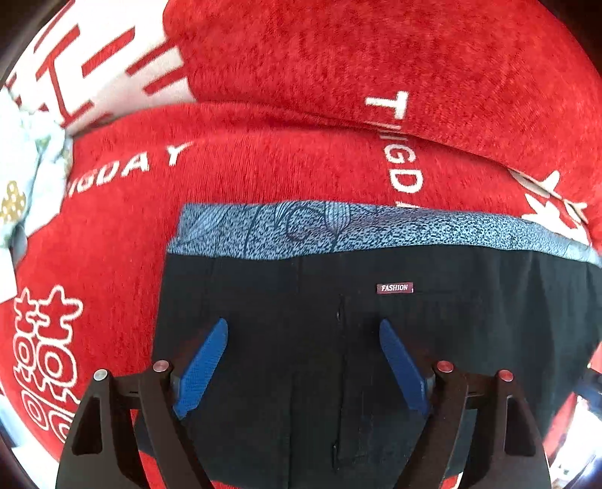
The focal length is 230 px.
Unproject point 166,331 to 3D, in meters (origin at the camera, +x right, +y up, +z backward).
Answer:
(-0.079, -0.044, -0.113)

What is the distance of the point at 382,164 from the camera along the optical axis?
0.545 ft

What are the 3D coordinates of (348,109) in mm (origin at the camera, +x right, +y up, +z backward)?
(36, 116, -156)

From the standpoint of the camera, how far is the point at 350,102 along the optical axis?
0.491ft

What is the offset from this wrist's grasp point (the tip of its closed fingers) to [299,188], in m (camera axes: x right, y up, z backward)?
(-0.002, 0.081, -0.026)

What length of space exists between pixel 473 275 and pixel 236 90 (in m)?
0.220

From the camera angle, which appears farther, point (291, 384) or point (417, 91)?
point (417, 91)

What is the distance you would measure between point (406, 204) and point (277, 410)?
15.4 centimetres

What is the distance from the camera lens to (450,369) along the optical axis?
6.1 centimetres

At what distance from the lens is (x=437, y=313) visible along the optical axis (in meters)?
0.104

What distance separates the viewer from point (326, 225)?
0.405 ft

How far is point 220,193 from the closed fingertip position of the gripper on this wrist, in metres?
0.101

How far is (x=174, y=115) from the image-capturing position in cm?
16.8

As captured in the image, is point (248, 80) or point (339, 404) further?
point (248, 80)

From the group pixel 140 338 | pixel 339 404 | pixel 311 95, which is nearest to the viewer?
pixel 339 404

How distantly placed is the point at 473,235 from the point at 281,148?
15.0 cm

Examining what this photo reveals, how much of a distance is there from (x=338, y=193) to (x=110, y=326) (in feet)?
0.617

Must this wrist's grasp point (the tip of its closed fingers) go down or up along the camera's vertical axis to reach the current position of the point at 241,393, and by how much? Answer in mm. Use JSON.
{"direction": "down", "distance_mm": 34}

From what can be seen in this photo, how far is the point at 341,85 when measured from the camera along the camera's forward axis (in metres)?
0.138

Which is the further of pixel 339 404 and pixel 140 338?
pixel 140 338

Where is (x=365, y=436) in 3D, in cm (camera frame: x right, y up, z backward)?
(3.1, -8.8, -8.5)

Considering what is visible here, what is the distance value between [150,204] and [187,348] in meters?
0.124

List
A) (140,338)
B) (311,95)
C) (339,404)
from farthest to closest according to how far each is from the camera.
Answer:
(311,95), (140,338), (339,404)

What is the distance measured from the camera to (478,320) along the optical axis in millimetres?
99

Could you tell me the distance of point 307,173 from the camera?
16.1 centimetres

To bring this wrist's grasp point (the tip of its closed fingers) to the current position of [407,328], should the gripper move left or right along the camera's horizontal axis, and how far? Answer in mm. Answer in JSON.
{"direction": "right", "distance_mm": 53}

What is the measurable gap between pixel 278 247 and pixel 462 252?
10.5cm
